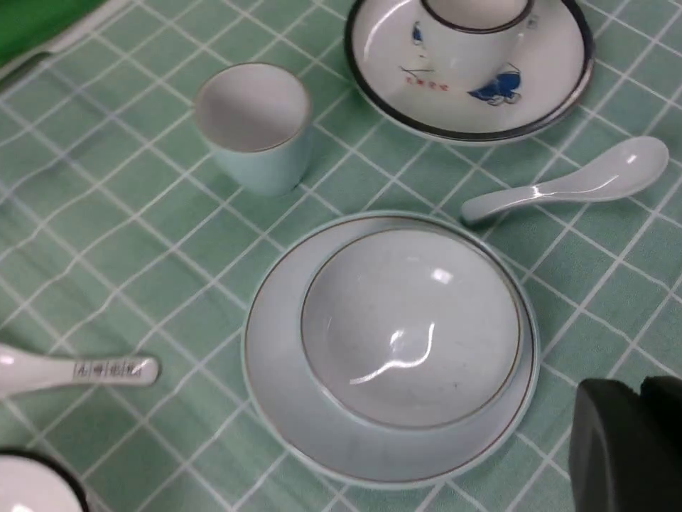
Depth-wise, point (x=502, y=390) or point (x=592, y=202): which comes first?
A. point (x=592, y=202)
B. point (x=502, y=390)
B

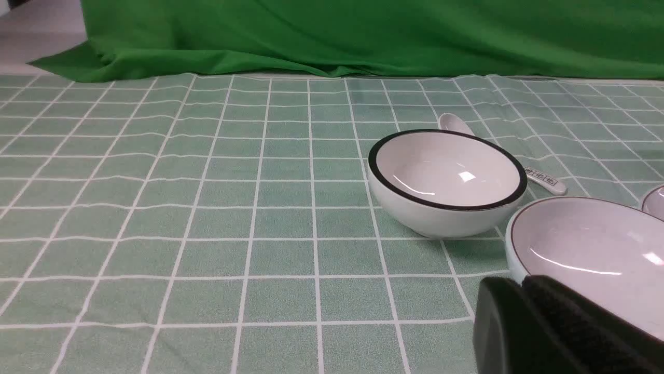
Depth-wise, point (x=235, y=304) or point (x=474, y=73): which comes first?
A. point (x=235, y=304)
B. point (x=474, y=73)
A

